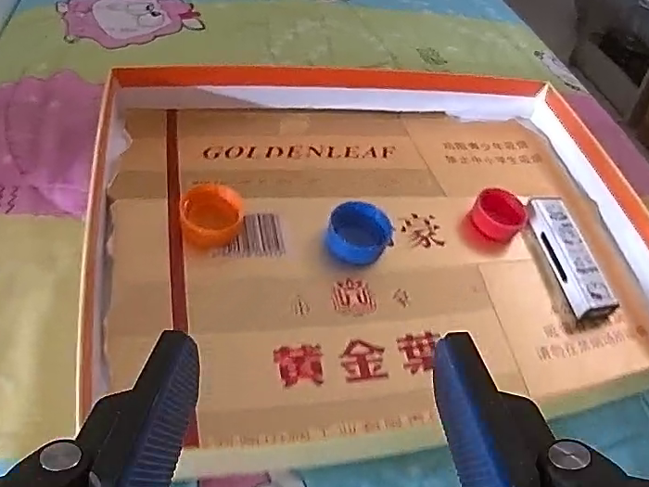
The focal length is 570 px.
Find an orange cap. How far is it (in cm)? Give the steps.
Pixel: (211, 215)
Edges: (180, 216), (244, 216)
Size in pixels = 244 - 180 = 64 px
True size ≈ 3.1 cm
Distance from the camera = focal length × true size / size in pixels = 570 × 3.1 / 64 = 27.6 cm
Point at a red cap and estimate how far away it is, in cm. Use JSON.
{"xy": [496, 212], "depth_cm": 31.4}
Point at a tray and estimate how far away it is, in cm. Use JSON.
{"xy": [629, 201], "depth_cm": 31.3}
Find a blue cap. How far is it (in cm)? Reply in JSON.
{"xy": [357, 231], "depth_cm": 28.3}
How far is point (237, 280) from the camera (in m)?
0.253
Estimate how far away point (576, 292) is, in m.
0.275
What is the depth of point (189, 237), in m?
0.260
